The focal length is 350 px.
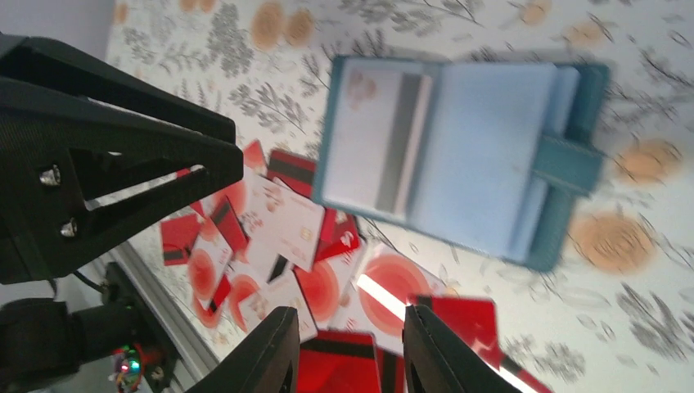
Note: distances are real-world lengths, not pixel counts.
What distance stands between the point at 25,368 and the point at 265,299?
24.6 cm

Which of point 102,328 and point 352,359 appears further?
point 102,328

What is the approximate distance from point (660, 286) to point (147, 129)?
21.8 cm

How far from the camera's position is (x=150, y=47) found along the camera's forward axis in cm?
43.2

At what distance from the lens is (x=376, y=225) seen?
240 millimetres

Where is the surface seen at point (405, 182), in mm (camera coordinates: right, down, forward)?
(35, -10, 215)

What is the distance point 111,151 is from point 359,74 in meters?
0.152

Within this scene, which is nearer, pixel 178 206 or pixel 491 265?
pixel 178 206

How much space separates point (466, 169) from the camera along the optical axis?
187 mm

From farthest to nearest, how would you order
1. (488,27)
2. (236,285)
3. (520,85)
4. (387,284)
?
(236,285) > (387,284) > (488,27) > (520,85)

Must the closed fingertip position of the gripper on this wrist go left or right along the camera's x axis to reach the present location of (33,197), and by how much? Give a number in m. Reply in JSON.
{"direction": "left", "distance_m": 0.104}

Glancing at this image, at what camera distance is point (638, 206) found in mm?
157

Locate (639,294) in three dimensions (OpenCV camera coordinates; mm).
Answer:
(132, 43, 157)

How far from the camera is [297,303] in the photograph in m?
0.280

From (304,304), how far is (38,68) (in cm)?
21.2

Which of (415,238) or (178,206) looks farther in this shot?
(415,238)

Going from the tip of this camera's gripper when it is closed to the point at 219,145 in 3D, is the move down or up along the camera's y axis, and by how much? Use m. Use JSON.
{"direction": "up", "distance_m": 0.056}

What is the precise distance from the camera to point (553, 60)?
17.6 centimetres

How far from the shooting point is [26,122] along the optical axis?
0.100 meters

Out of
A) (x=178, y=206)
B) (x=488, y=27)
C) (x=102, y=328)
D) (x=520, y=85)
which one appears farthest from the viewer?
(x=102, y=328)

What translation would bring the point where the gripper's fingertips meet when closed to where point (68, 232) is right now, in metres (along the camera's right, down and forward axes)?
(-0.103, -0.022, 0.030)

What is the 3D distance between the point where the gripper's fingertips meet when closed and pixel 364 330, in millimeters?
161

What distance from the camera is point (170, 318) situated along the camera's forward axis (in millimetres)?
407

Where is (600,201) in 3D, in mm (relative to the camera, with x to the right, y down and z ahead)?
(120, 1, 166)

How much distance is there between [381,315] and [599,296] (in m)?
0.125

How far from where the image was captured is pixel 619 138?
0.161m

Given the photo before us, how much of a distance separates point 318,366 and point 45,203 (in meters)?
0.214
